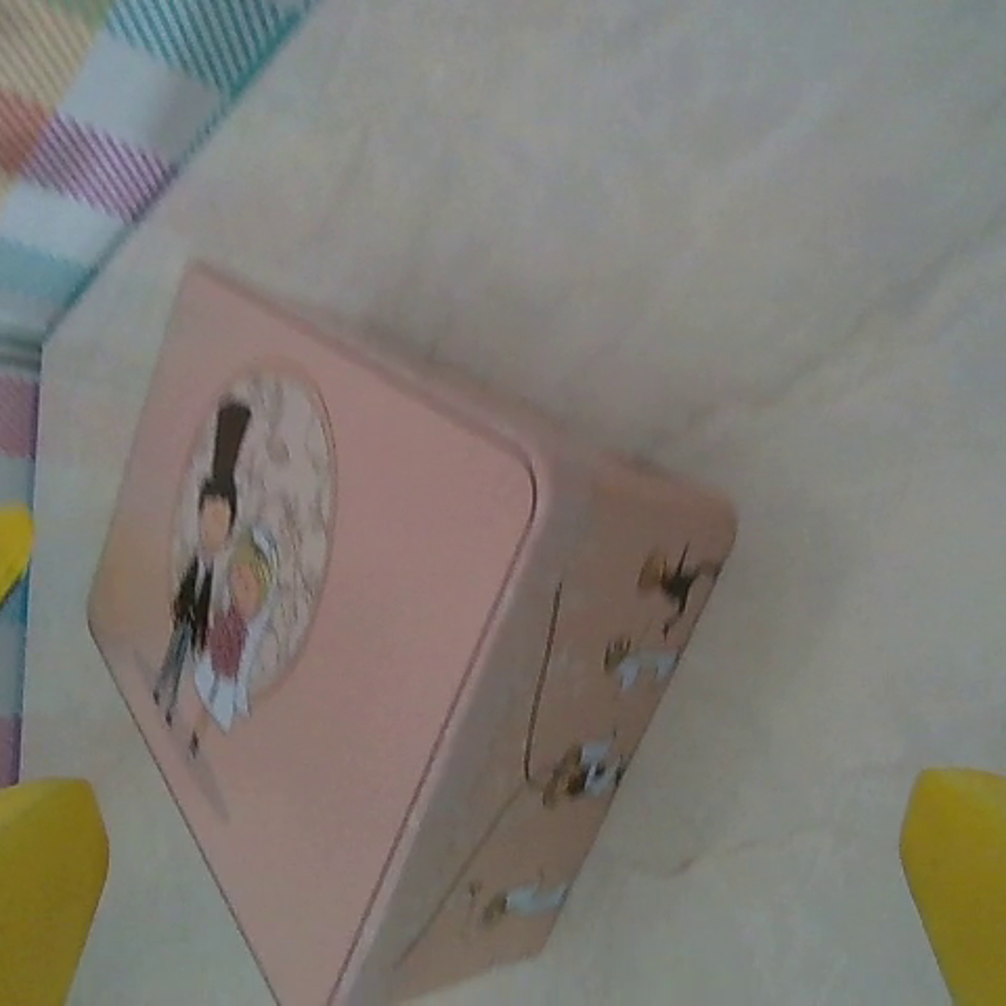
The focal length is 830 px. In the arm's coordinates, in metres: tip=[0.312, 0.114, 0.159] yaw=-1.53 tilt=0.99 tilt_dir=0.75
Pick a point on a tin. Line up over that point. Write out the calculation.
Tin: pixel (353, 671)
Going straight down, the gripper lands at: (941, 748)
Gap right in the picture ~ -0.120 m
Gap up in the picture ~ 0.021 m
Picture right, in the arm's axes = (cos(yaw), sin(yaw)) = (cos(-1.53), sin(-1.53)) = (0.041, -0.999)
Picture up, in the arm's axes = (-sin(yaw), cos(yaw)) = (0.999, 0.041)
Move = gap right * picture right + gap up * picture up = -0.120 * (0.041, -0.999) + 0.021 * (0.999, 0.041) = (0.016, 0.121) m
Goal = tip + move = (0.312, 0.114) + (0.016, 0.121) = (0.328, 0.235) m
Distance to move = sqrt(0.016**2 + 0.121**2) = 0.122 m
Already lined up (within 0.02 m)? 0.122 >= 0.02, so no
